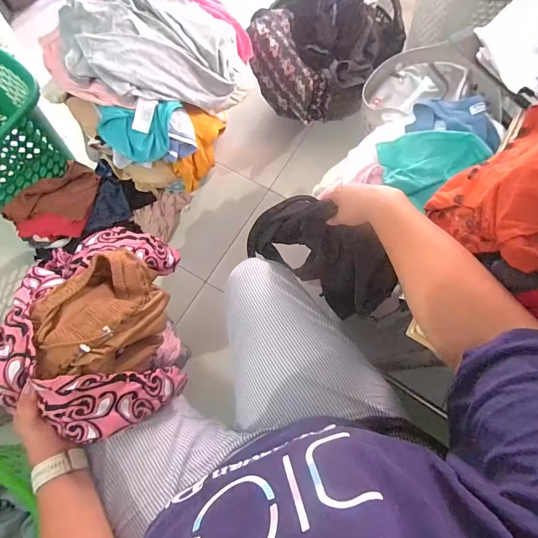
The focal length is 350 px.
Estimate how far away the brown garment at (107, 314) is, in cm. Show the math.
Endpoints: (30, 315), (167, 315)
Actual size ≈ 21.0 cm
Size in the image = 167 − 30 = 137 px
Depth = focal length × actual size ÷ size in the image = 350 × 21.0 ÷ 137 = 53.6 cm
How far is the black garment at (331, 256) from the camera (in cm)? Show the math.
Endpoints: (264, 211), (391, 295)
Actual size ≈ 28.0 cm
Size in the image = √((391 − 264)² + (295 − 211)²) = 152 px
Depth = focal length × actual size ÷ size in the image = 350 × 28.0 ÷ 152 = 64.5 cm
